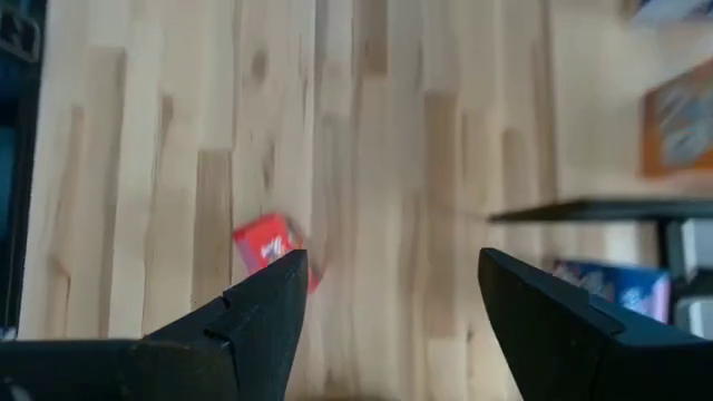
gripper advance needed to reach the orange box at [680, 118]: 6.2 inches
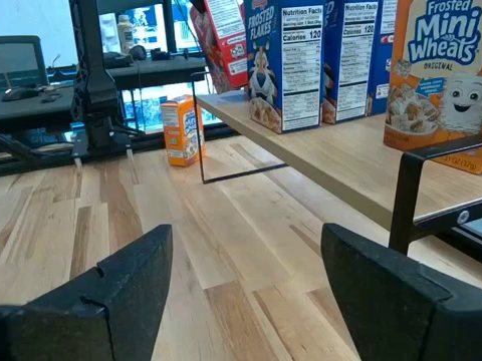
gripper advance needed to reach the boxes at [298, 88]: 7.5 inches
